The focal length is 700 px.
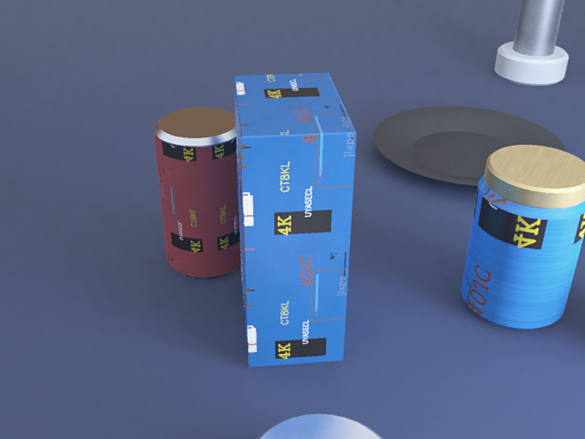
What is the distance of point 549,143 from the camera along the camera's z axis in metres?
0.744

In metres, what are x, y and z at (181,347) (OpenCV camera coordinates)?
(-0.077, 0.089, 0.487)

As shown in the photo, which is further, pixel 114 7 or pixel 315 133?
pixel 114 7

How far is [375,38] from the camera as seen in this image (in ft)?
3.653

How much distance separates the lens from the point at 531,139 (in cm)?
76.1

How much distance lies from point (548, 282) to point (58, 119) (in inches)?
23.32

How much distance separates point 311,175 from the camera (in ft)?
1.313

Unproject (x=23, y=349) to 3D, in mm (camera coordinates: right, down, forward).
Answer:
(-186, 90, 485)

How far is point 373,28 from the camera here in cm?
116.3

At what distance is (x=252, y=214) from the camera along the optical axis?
40.9cm

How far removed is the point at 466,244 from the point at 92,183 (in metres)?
0.363

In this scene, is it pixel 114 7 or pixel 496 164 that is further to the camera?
pixel 114 7

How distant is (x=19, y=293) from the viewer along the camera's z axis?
21.24 inches

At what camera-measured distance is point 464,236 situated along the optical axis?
613 mm

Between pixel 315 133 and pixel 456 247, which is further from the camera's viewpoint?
pixel 456 247

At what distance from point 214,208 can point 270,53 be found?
0.578m

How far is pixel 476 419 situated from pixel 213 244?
22.8 cm
